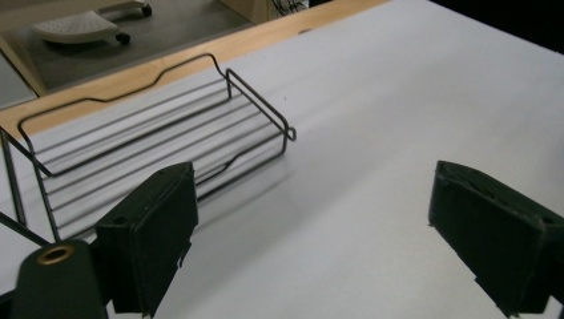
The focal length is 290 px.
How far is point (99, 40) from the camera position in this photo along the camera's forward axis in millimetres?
1472

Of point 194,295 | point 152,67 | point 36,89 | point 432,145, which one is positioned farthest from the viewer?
point 36,89

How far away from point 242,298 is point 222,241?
48 mm

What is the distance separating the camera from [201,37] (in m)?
1.631

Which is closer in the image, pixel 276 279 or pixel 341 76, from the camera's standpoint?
pixel 276 279

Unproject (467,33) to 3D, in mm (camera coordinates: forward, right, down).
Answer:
(478, 309, -210)

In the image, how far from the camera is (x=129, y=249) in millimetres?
62

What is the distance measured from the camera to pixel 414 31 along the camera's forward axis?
48.0cm

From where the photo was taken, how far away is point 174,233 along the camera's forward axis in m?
0.078

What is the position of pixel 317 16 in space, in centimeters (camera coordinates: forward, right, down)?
(54.3, 6.6, -27.1)

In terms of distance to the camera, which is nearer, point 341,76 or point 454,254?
point 454,254

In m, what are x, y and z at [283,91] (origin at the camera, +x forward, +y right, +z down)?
(0.367, 0.002, -0.087)

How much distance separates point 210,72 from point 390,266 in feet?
1.038

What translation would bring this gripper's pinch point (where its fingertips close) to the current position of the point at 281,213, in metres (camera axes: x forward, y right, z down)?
(0.143, -0.011, 0.040)

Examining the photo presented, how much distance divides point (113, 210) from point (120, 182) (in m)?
0.235

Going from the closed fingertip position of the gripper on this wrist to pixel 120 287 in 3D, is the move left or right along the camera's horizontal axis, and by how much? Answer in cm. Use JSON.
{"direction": "left", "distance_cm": 4.6}

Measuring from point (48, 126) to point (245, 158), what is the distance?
246 mm

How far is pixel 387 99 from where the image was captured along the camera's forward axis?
36.4cm

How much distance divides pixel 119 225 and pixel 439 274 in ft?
0.787

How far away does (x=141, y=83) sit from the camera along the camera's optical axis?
398 mm

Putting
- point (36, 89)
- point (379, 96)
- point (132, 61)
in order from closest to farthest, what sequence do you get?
point (379, 96)
point (36, 89)
point (132, 61)

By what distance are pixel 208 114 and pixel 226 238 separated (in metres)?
0.156

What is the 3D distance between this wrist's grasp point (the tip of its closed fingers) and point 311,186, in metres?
0.164

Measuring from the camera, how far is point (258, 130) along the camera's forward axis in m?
0.320

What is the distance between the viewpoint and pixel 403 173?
0.946 ft

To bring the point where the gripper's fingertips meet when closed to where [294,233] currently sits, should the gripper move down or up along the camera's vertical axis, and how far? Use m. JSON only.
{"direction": "down", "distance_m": 0.055}

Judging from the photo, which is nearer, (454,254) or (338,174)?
(454,254)
